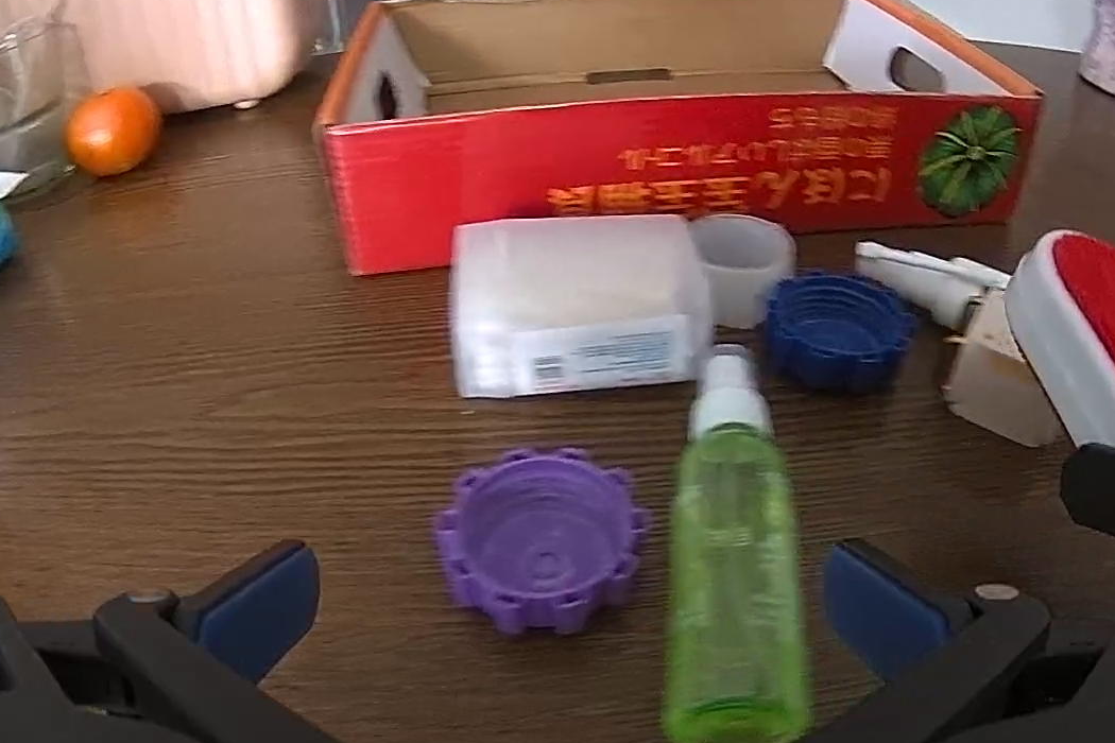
What's the minimum gripper opening that fits around the purple ridged cap in centimeters?
=> 5.4
Range to the green spray bottle in centimeters?
=> 18.0
Say the depth of the purple ridged cap. Give it in centimeters.
=> 20.8
